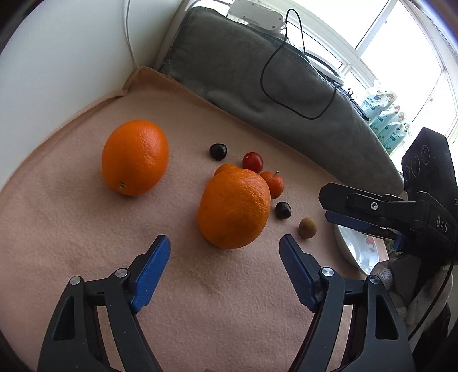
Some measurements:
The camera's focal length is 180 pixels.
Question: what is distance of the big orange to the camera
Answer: 0.127 m.

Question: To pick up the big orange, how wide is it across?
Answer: 0.056 m.

